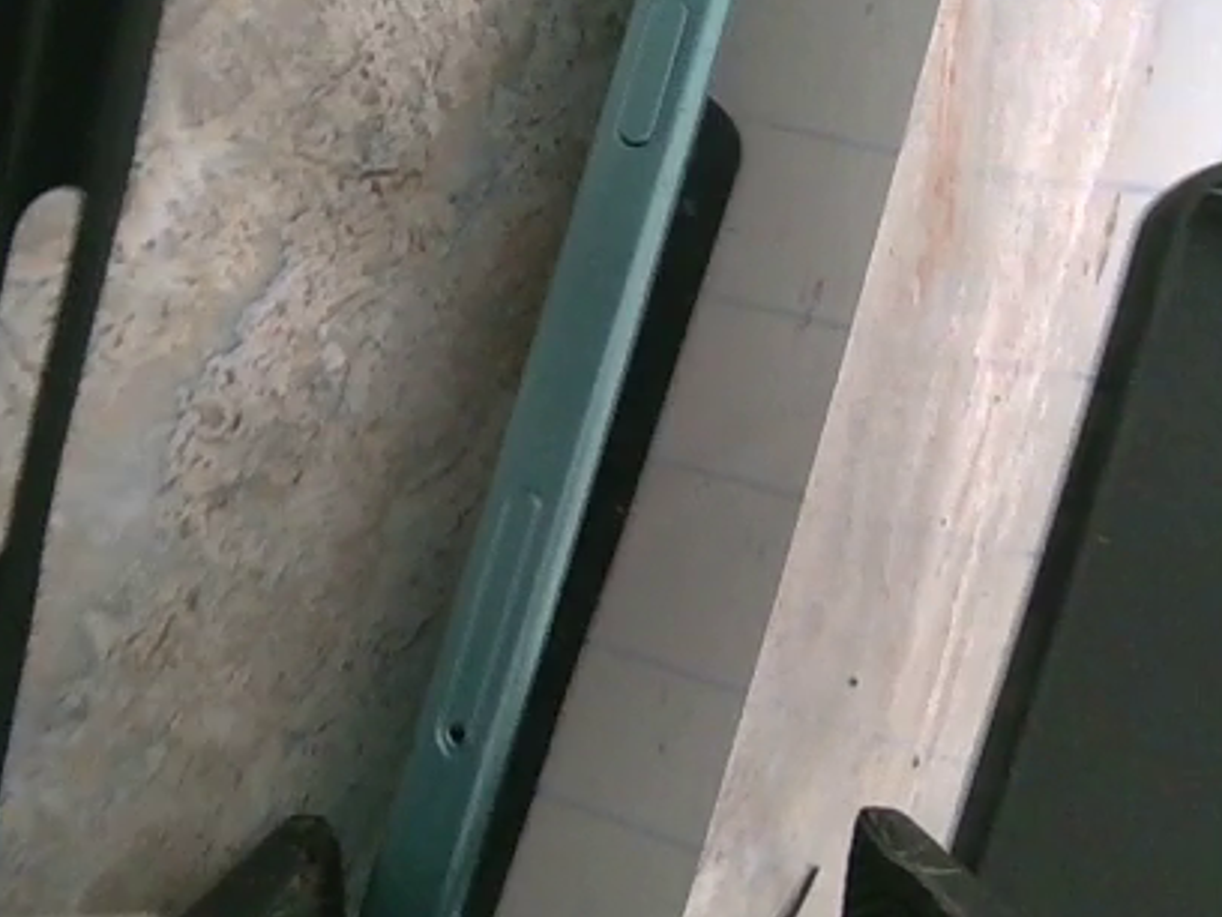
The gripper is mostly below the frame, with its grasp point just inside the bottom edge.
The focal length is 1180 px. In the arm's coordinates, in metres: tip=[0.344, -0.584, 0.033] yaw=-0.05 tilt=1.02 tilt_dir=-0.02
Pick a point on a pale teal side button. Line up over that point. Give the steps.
Pale teal side button: pixel (660, 34)
Spot straight below the gripper: (393, 789)
Error right in the picture ≈ 0.019 m
Error up in the picture ≈ 0.063 m
Picture right, in the arm's axes = (cos(yaw), sin(yaw)) = (cos(-0.05), sin(-0.05)) = (0.999, -0.050)
Picture up, in the arm's axes = (-sin(yaw), cos(yaw)) = (0.050, 0.999)
Move = error right * picture right + error up * picture up = 0.019 * (0.999, -0.050) + 0.063 * (0.050, 0.999) = (0.022, 0.062) m
New position = tip + move = (0.344, -0.584) + (0.022, 0.062) = (0.366, -0.522) m
Distance to move = sqrt(0.022^2 + 0.062^2) = 0.066 m
Already lined up (within 0.02 m)? 0.066 >= 0.02, so no
